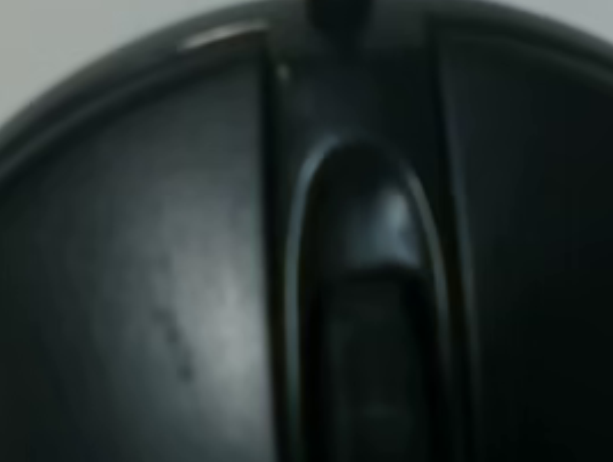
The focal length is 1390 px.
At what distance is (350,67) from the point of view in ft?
0.30

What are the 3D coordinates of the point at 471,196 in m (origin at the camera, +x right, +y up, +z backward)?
(0.011, 0.002, -0.093)

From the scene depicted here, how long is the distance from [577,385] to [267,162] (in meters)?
0.03

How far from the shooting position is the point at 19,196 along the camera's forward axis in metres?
0.09

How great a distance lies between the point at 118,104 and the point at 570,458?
38mm

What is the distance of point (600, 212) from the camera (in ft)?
0.31

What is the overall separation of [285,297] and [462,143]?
0.61 inches

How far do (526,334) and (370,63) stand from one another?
0.068 feet

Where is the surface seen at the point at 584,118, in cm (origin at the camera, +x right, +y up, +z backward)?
(1.9, 0.8, -9.5)

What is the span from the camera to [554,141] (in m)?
0.09

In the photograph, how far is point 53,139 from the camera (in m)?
0.09

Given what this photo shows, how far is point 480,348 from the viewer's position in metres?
0.09

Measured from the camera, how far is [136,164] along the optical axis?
0.300 feet

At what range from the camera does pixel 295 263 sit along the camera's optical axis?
91 millimetres

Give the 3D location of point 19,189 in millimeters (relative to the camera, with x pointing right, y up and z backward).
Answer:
(-19, 3, -93)

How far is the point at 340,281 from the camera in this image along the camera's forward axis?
91mm
